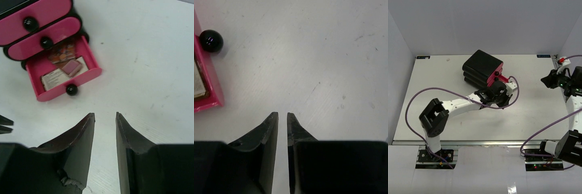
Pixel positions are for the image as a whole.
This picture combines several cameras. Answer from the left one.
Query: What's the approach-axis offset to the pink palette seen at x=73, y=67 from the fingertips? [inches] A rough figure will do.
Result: 9
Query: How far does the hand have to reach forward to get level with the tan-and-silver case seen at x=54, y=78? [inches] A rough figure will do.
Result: 9
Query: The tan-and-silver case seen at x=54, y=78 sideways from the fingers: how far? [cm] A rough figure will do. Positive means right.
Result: -15
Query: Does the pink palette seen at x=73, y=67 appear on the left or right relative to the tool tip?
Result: left
